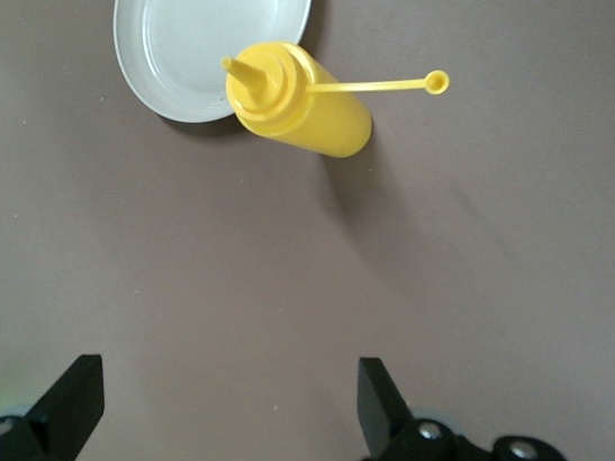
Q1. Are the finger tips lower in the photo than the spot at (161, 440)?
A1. No.

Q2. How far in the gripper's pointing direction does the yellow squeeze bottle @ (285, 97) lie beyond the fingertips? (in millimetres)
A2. The yellow squeeze bottle @ (285, 97) is 54 millimetres ahead.

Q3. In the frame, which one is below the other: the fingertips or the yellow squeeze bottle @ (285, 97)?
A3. In the frame, the fingertips are below the yellow squeeze bottle @ (285, 97).

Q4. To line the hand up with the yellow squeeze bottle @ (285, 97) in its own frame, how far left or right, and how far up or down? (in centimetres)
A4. In gripper coordinates, pointing the fingers straight at the yellow squeeze bottle @ (285, 97) calls for a shift of 2 centimetres to the right and 11 centimetres up.

